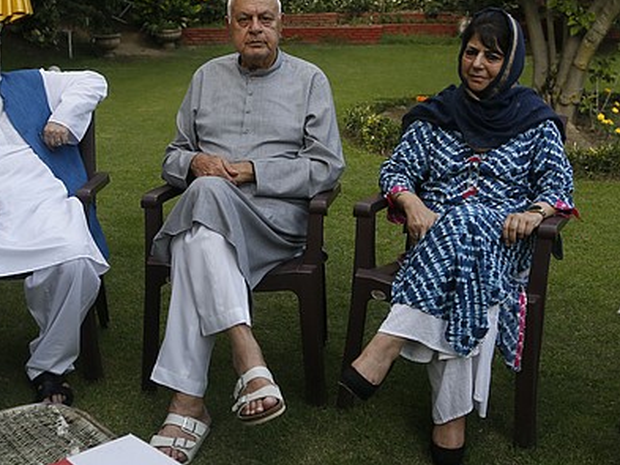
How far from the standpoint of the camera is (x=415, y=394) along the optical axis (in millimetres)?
3555

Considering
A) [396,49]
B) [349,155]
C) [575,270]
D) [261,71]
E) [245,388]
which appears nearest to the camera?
[245,388]

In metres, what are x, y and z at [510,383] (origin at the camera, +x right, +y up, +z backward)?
(0.75, -0.57, -3.64)

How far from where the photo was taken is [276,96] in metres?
3.63

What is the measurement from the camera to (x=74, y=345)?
3.43 m

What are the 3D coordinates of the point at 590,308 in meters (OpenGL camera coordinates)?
(1.24, -0.33, -4.30)

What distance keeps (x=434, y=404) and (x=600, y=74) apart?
4861 mm

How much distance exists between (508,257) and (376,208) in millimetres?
466

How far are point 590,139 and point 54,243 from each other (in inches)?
199

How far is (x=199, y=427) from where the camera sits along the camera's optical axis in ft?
10.3

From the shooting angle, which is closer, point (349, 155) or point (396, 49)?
point (349, 155)

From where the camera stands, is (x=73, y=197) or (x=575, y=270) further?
(x=575, y=270)

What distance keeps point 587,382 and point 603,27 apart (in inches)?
155

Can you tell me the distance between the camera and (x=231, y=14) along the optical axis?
3605 mm

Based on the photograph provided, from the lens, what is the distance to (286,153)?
3.62 metres

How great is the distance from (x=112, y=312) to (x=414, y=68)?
7637mm

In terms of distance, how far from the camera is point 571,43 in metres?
6.98

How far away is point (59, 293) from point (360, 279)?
1079 millimetres

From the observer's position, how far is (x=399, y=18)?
14046mm

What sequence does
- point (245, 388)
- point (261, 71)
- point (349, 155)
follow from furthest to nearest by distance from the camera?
point (349, 155) > point (261, 71) > point (245, 388)

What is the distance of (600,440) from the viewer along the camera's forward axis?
3.21 m

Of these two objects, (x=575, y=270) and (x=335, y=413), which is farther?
(x=575, y=270)

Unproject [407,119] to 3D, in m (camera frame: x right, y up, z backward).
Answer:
(0.36, 0.42, -3.57)
